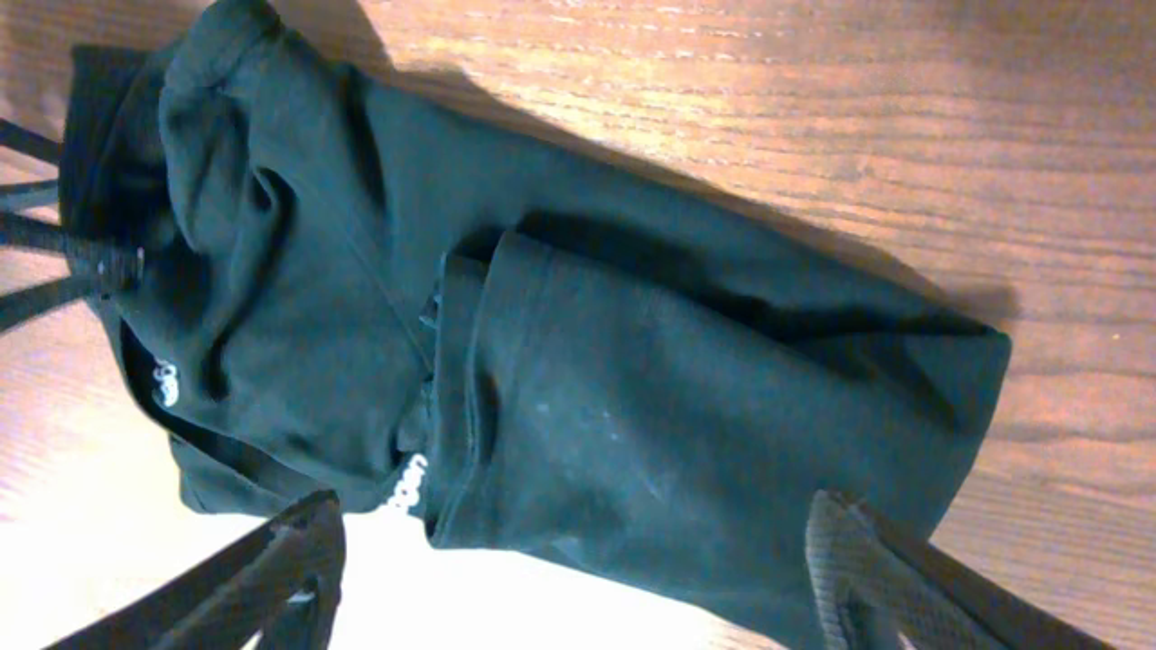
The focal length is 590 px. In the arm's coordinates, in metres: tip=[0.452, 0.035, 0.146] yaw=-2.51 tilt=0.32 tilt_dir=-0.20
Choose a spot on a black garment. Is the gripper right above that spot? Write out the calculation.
Black garment: pixel (663, 372)
Spot straight below the gripper: (644, 360)
Gap right in the picture ≈ 0.006 m
Gap up in the picture ≈ -0.003 m
Picture right, in the arm's axes = (cos(yaw), sin(yaw)) = (cos(-2.51), sin(-2.51)) = (-0.807, -0.590)
Picture up, in the arm's axes = (-sin(yaw), cos(yaw)) = (0.590, -0.807)
Move = gap right · picture right + gap up · picture up = 0.006 · (-0.807, -0.590) + (-0.003) · (0.590, -0.807) = (-0.007, -0.001) m
Target = tip + move = (0.452, 0.035) + (-0.007, -0.001) = (0.445, 0.034) m
Length of the move = √((-0.007)² + (-0.001)²) = 0.007 m
Lined up (within 0.02 m)? 0.007 < 0.02, so yes
